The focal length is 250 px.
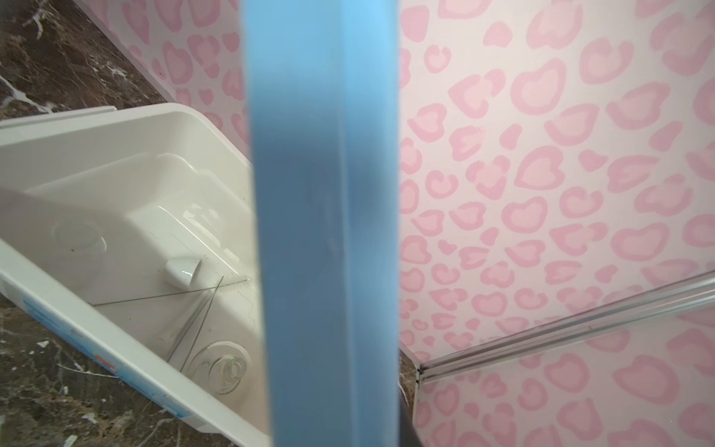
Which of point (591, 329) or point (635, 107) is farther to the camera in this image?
point (591, 329)

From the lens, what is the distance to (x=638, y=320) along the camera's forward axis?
17.41 inches

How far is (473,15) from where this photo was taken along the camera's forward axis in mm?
363

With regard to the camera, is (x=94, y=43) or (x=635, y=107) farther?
(x=94, y=43)

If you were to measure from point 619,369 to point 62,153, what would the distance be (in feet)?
2.612

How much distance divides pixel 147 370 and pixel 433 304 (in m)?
0.547

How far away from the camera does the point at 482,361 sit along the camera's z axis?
597mm

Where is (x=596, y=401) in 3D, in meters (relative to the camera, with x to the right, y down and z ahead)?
(0.406, 0.280, 0.420)

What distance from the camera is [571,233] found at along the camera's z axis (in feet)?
1.462

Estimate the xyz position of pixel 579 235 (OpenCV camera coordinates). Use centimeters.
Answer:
(39.8, 1.9, 44.3)

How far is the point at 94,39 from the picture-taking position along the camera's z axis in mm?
473

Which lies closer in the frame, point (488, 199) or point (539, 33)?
point (539, 33)

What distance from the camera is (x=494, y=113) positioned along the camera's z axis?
405mm

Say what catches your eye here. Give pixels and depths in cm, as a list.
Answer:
- small white mortar bowl (181, 271): 34.5 cm

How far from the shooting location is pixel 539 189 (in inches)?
17.00

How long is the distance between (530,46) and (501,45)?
0.038 m

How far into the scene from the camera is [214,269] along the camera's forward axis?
1.351 feet

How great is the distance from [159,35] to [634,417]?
3.419 feet
